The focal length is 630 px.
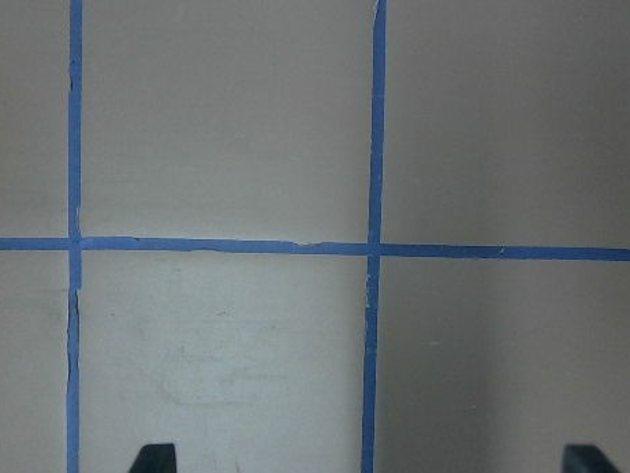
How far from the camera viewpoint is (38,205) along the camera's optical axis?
1.672 feet

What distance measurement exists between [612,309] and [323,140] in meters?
0.265

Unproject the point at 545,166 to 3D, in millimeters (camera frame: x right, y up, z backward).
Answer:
(181, 55, -497)

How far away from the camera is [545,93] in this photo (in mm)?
494

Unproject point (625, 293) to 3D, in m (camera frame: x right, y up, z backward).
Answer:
(0.245, -0.045, -0.500)

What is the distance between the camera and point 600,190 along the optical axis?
49.7 centimetres

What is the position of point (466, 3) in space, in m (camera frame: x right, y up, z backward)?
(0.118, 0.182, -0.493)

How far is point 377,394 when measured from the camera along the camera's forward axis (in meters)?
0.510

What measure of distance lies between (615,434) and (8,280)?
0.503m

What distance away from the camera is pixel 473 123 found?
0.497 metres

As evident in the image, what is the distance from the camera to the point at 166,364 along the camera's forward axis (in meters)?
0.513

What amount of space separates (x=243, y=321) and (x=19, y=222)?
198 mm

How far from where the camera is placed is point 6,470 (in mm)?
521

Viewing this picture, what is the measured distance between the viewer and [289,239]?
50.6 cm

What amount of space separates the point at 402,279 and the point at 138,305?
213 mm

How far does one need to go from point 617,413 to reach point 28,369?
1.559 feet

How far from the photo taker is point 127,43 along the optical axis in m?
0.501

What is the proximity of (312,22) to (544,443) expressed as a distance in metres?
0.382
